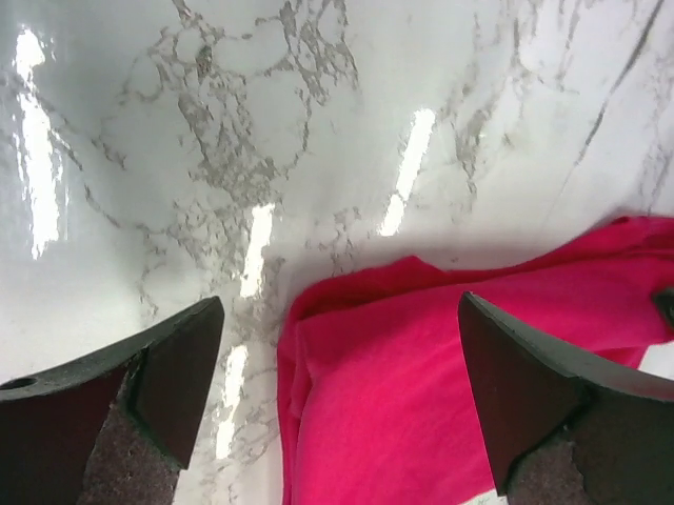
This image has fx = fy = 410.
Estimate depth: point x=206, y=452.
21.5 centimeters.
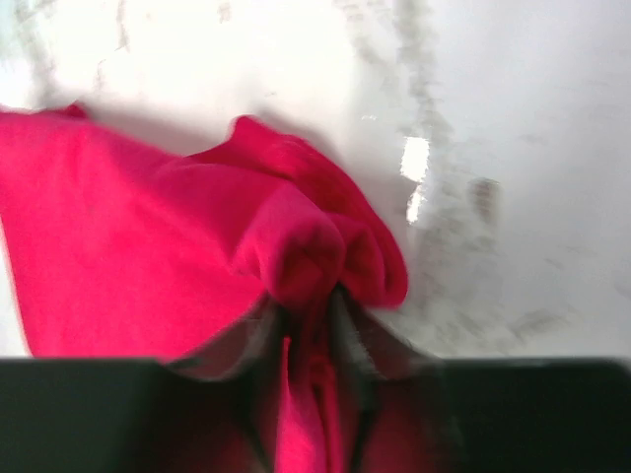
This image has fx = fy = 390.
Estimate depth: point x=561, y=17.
9.2 centimeters.
